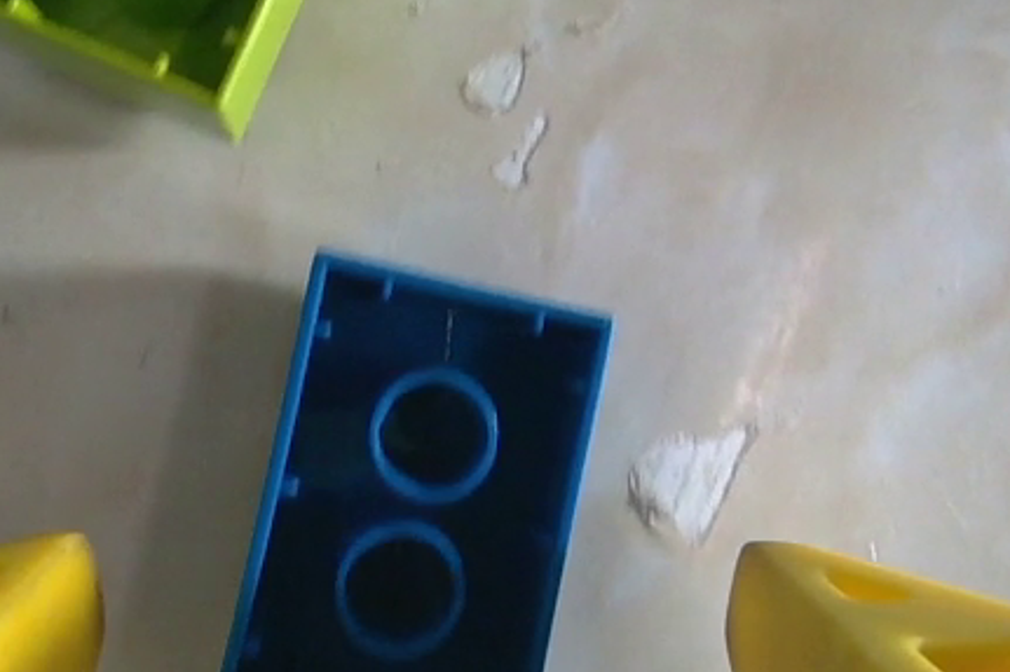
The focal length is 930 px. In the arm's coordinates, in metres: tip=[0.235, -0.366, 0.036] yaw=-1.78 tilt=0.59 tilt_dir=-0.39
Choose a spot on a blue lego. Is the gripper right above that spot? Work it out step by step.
Blue lego: pixel (408, 549)
Going straight down, the gripper lands at: (412, 583)
Error right in the picture ≈ -0.001 m
Error up in the picture ≈ 0.003 m
Picture right, in the arm's axes = (cos(yaw), sin(yaw)) = (cos(-1.78), sin(-1.78)) = (-0.208, -0.978)
Picture up, in the arm's axes = (-sin(yaw), cos(yaw)) = (0.978, -0.208)
Move = error right · picture right + error up · picture up = -0.001 · (-0.208, -0.978) + 0.003 · (0.978, -0.208) = (0.003, 0.000) m
Target = tip + move = (0.235, -0.366) + (0.003, 0.000) = (0.238, -0.366) m
Distance to move = √(0.003² + 0.000²) = 0.003 m
Lined up (within 0.02 m)? 0.003 < 0.02, so yes
